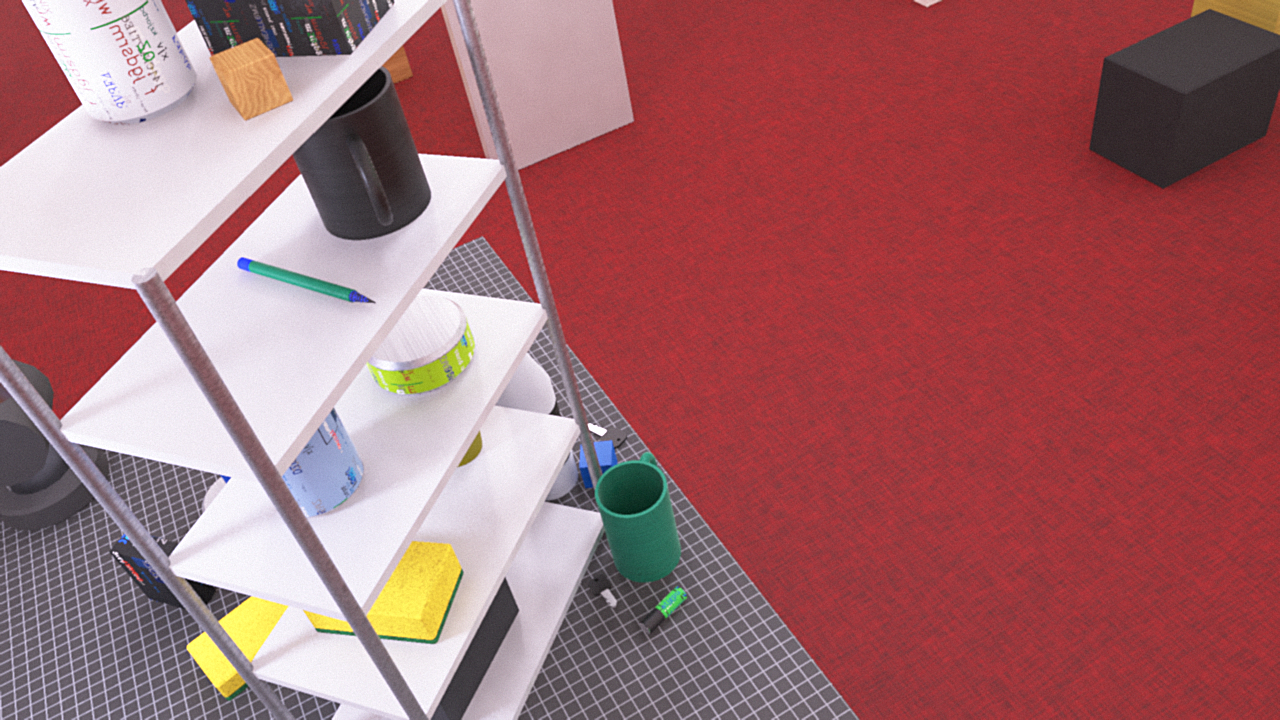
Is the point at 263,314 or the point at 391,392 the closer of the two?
the point at 263,314

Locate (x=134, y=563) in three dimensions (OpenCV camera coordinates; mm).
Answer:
(-493, 198, 1009)

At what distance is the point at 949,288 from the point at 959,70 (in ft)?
3.029

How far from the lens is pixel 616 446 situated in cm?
111.8

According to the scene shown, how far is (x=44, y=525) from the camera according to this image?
3.804 feet

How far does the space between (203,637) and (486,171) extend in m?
0.557

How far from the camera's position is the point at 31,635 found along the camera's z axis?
1.059m

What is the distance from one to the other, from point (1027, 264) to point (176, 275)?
2.101 metres

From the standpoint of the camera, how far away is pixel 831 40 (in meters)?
3.071

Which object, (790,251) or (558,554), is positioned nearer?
(558,554)

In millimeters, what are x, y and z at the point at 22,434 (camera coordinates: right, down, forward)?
(-651, 79, 1092)

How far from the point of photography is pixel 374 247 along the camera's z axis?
27.69 inches

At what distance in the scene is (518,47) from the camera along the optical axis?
2.612 m

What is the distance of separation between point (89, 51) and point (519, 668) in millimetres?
614

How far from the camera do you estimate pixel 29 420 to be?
3.601 ft

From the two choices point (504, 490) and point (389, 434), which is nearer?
point (389, 434)

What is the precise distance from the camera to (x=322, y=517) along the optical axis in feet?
2.370
